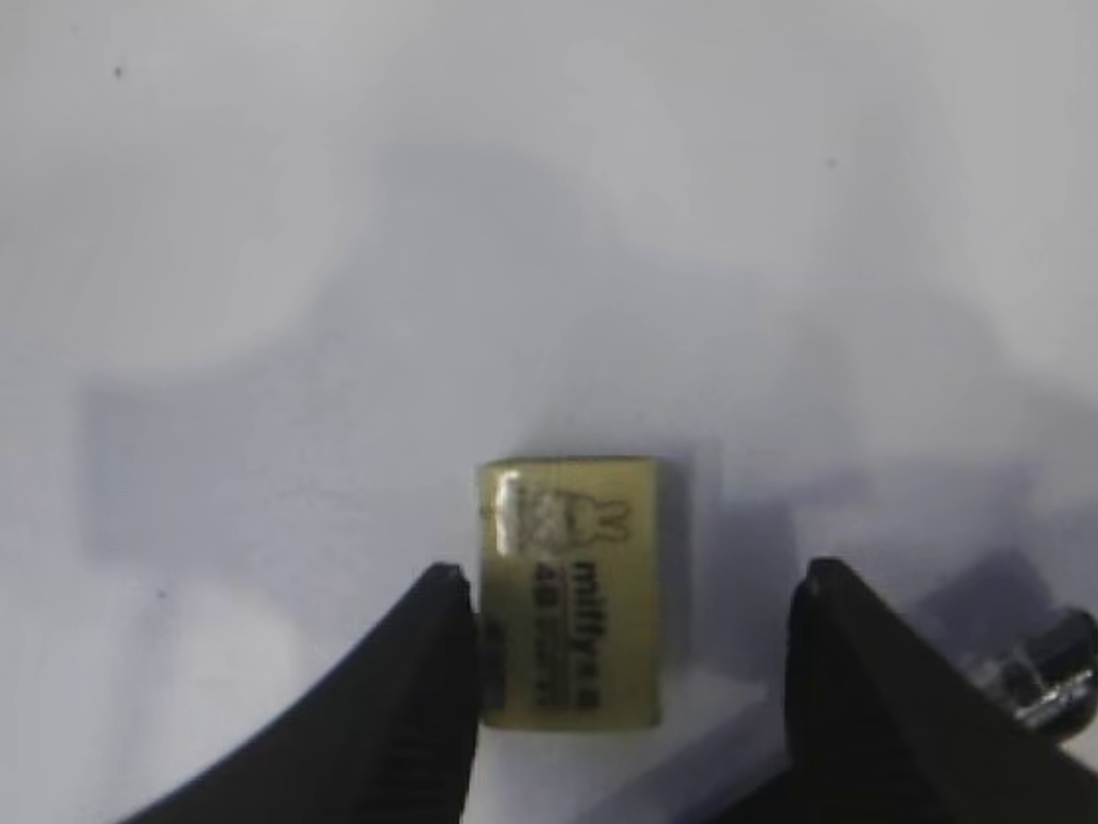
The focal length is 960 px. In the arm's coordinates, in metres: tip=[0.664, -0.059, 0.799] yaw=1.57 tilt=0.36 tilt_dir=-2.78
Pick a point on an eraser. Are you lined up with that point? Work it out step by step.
Eraser: at (572, 592)
Where the gripper would land: (624, 589)
Gap right in the image ≈ -0.006 m
Gap up in the image ≈ 0.002 m
Image right, in the arm's axes = (cos(yaw), sin(yaw)) = (cos(1.57), sin(1.57)) = (0.001, 1.000)
Image up, in the arm's axes = (-sin(yaw), cos(yaw)) = (-1.000, 0.001)
Move = gap right × image right + gap up × image up = -0.006 × (0.001, 1.000) + 0.002 × (-1.000, 0.001) = (-0.002, -0.006) m
Goal = tip + move = (0.664, -0.059) + (-0.002, -0.006) = (0.662, -0.065) m
Length of the move = √((-0.002)² + (-0.006)²) = 0.006 m
Lined up (within 0.02 m)? 0.006 < 0.02, so yes
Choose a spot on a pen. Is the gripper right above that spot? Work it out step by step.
Pen: at (1035, 659)
Where the gripper would land: (624, 589)
Gap right in the image ≈ 0.048 m
Gap up in the image ≈ -0.006 m
Image right, in the arm's axes = (cos(yaw), sin(yaw)) = (cos(1.57), sin(1.57)) = (0.001, 1.000)
Image up, in the arm's axes = (-sin(yaw), cos(yaw)) = (-1.000, 0.001)
Move = gap right × image right + gap up × image up = 0.048 × (0.001, 1.000) + (-0.006) × (-1.000, 0.001) = (0.006, 0.048) m
Goal = tip + move = (0.664, -0.059) + (0.006, 0.048) = (0.670, -0.011) m
Length of the move = √(0.006² + 0.048²) = 0.048 m
Lined up (within 0.02 m)? 0.048 ≥ 0.02, so no
